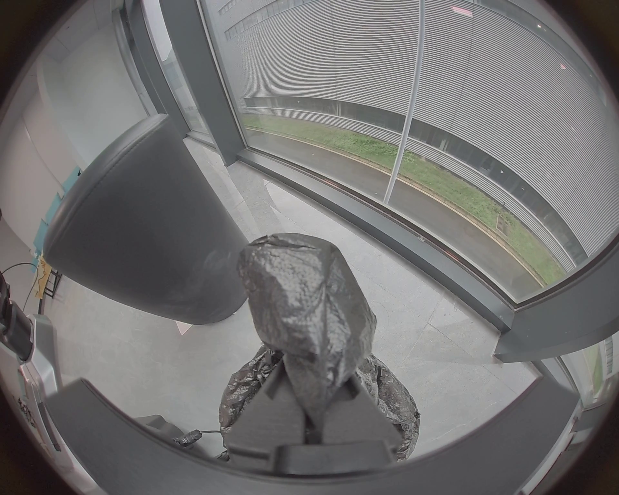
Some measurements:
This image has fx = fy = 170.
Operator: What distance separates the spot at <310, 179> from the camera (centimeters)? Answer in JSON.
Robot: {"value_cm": 61.7}
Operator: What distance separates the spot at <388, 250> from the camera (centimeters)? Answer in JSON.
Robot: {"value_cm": 47.9}
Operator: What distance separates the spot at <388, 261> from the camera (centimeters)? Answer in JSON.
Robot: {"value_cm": 46.5}
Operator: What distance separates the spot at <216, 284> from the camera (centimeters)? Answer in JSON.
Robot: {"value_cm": 31.0}
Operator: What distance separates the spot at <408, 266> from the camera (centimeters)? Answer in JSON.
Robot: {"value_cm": 44.6}
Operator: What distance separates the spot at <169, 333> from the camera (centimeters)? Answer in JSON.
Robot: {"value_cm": 41.8}
